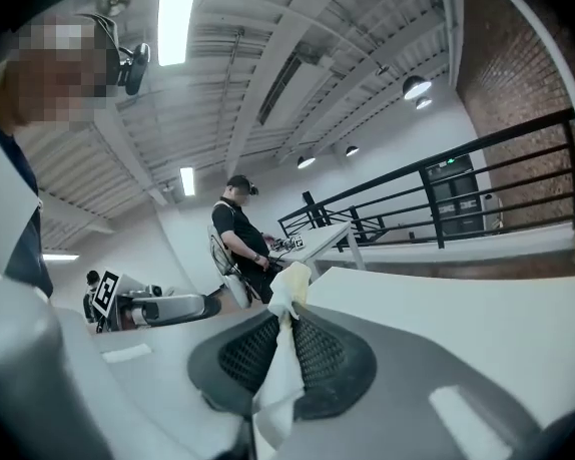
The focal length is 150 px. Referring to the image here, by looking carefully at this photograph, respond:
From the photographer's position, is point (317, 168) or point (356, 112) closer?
point (356, 112)

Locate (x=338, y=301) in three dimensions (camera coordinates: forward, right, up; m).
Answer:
(0.431, 0.157, -0.222)

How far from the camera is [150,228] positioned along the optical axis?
297.2 centimetres

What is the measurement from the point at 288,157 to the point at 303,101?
278.4 cm

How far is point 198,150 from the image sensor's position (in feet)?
8.182

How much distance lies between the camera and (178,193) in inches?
129.56

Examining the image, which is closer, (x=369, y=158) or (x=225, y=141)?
(x=225, y=141)

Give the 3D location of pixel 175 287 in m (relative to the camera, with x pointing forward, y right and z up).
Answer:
(3.134, -2.771, -1.415)

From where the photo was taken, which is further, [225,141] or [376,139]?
[376,139]

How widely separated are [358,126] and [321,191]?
2.767m

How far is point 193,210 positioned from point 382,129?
6.176 meters

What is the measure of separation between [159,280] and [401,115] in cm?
806.9

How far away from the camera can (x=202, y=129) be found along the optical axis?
203.2 cm

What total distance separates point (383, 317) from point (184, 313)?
0.384 metres

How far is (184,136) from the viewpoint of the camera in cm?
194.3

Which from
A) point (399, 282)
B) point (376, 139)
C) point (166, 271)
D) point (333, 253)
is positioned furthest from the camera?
point (376, 139)

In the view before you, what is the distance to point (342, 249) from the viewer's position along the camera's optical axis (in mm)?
2251

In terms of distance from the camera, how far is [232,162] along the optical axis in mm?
3172

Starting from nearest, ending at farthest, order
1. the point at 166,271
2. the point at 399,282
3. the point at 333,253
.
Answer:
the point at 399,282 → the point at 333,253 → the point at 166,271

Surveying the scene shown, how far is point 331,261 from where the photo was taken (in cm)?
237.5

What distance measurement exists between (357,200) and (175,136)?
5.880 m

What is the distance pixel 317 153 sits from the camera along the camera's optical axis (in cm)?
533.5

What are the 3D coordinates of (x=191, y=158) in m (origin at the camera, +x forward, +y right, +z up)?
(2.589, -1.931, 1.427)
